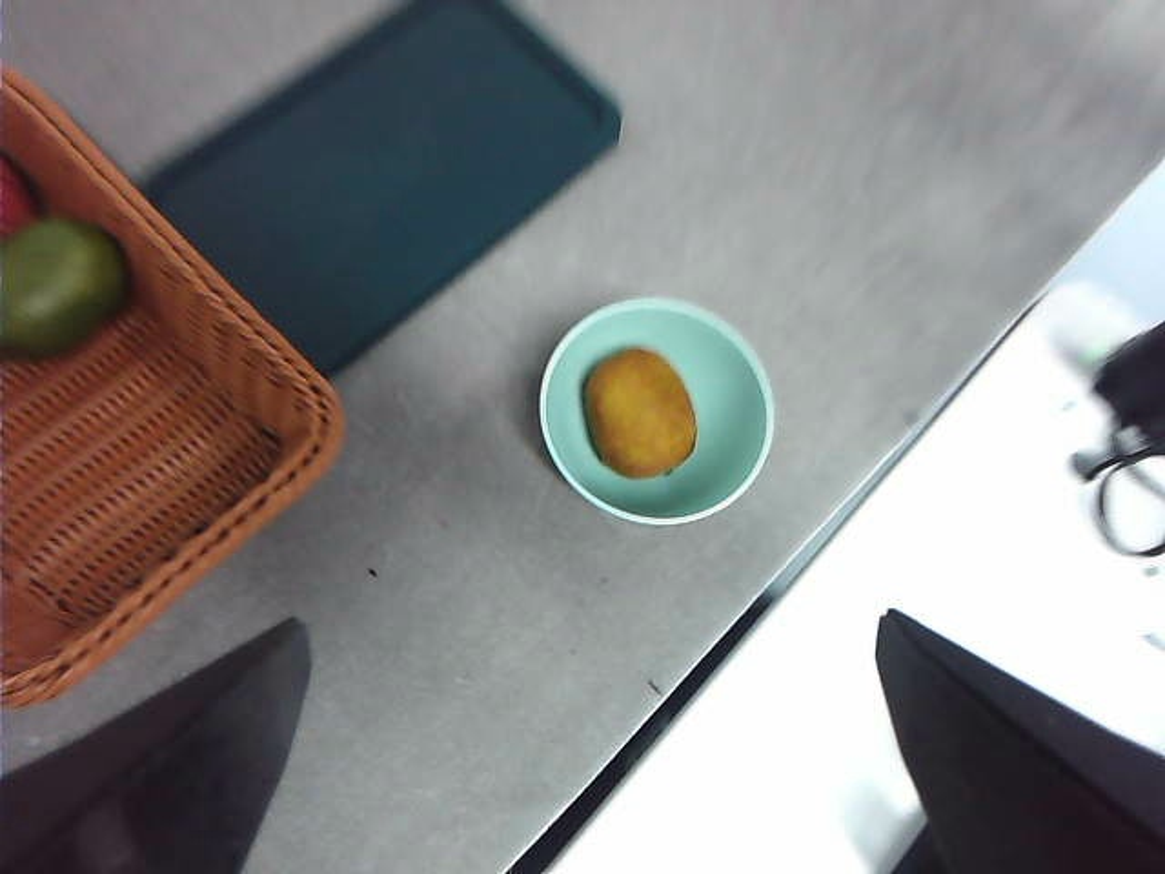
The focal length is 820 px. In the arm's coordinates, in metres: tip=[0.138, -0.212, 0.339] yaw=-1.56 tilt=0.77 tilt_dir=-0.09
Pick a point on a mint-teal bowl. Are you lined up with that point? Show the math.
Mint-teal bowl: at (718, 365)
Where the gripper would land if it went straight down: (543, 746)
Error right in the image ≈ 0.091 m
Error up in the image ≈ 0.192 m
Image right, in the arm's axes = (cos(yaw), sin(yaw)) = (cos(-1.56), sin(-1.56)) = (0.011, -1.000)
Image up, in the arm's axes = (-sin(yaw), cos(yaw)) = (1.000, 0.011)
Move = error right × image right + error up × image up = 0.091 × (0.011, -1.000) + 0.192 × (1.000, 0.011) = (0.193, -0.089) m
New position = tip + move = (0.138, -0.212) + (0.193, -0.089) = (0.331, -0.301) m
Distance to move = √(0.193² + (-0.089)²) = 0.213 m
Lined up (within 0.02 m)? 0.213 ≥ 0.02, so no
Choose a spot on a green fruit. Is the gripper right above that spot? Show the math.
Green fruit: at (62, 283)
Where the gripper would land if it went straight down: (543, 746)
Error right in the image ≈ -0.238 m
Error up in the image ≈ 0.209 m
Image right, in the arm's axes = (cos(yaw), sin(yaw)) = (cos(-1.56), sin(-1.56)) = (0.011, -1.000)
Image up, in the arm's axes = (-sin(yaw), cos(yaw)) = (1.000, 0.011)
Move = error right × image right + error up × image up = -0.238 × (0.011, -1.000) + 0.209 × (1.000, 0.011) = (0.206, 0.240) m
New position = tip + move = (0.138, -0.212) + (0.206, 0.240) = (0.344, 0.028) m
Distance to move = √(0.206² + 0.240²) = 0.316 m
Lined up (within 0.02 m)? 0.316 ≥ 0.02, so no
